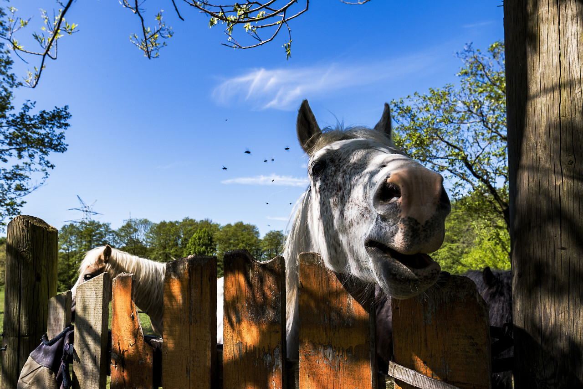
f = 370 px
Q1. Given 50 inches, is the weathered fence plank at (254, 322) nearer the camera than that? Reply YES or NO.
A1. YES

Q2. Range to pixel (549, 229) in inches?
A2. around 27.3 inches

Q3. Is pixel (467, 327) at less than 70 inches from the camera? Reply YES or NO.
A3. YES

